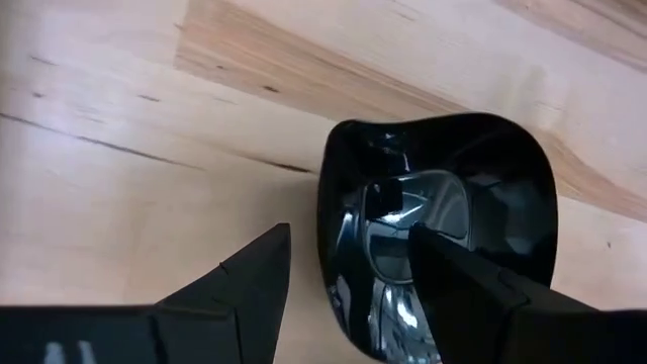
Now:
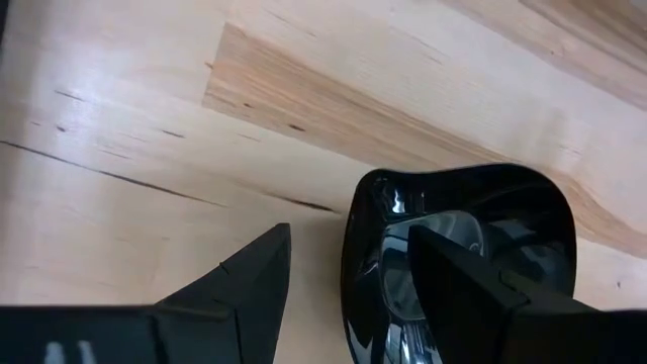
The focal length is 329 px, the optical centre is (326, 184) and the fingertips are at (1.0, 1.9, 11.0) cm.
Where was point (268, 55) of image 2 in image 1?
[239, 16]
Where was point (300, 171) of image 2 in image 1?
[276, 133]
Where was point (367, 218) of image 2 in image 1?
[341, 174]
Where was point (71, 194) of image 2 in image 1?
[50, 158]
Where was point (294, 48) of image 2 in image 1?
[265, 8]
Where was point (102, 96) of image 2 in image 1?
[76, 61]
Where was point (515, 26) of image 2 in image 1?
out of view
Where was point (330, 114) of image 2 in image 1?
[305, 75]
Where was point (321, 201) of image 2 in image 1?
[299, 163]
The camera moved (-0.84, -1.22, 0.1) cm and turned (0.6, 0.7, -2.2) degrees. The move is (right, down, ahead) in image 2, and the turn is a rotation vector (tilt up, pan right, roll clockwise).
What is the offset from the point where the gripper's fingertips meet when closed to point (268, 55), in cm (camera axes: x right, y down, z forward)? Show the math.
In image 1: (239, 16)
Lens distortion: small
Without the rotation = (239, 16) rotated by (-0.6, -0.7, 2.2) degrees = (242, 17)
Parallax in y = 17 - 55 = -38 px
Pixels from centre = 17 - 184 = -167 px
Depth = (focal length * move down - pixels from centre * move ahead) / parallax = (329 * (-1.22) - (-167) * 0.1) / (-38) = (-401.38 - (-16.7)) / (-38) = -384.68 / (-38) = 10.1 cm
Right of the camera = (x - centre x) * depth / focal length = (268 - 326) * 10.1 / 329 = -1.8 cm
Down from the camera = (y - centre y) * depth / focal length = (55 - 184) * 10.1 / 329 = -4.0 cm
Offset = (right, down, depth) - fingertips = (-1.8, -4.0, 10.1) - (1.0, 1.9, 11.0) = (-2.8, -5.9, -0.9) cm
Would closing now pinch that exact spot? no
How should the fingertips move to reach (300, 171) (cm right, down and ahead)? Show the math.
In image 1: (276, 133)
Lens distortion: small
Without the rotation = (276, 133) rotated by (-0.6, -0.7, 2.2) degrees = (274, 134)
Parallax in y = 134 - 171 = -37 px
Pixels from centre = 134 - 184 = -50 px
Depth = (focal length * move down - pixels from centre * move ahead) / parallax = (329 * (-1.22) - (-50) * 0.1) / (-37) = (-401.38 - (-5)) / (-37) = -396.38 / (-37) = 10.7 cm
Right of the camera = (x - centre x) * depth / focal length = (300 - 326) * 10.7 / 329 = -0.8 cm
Down from the camera = (y - centre y) * depth / focal length = (171 - 184) * 10.7 / 329 = -0.4 cm
Offset = (right, down, depth) - fingertips = (-0.8, -0.4, 10.7) - (1.0, 1.9, 11.0) = (-1.8, -2.3, -0.3) cm
Would closing now pinch that exact spot? no
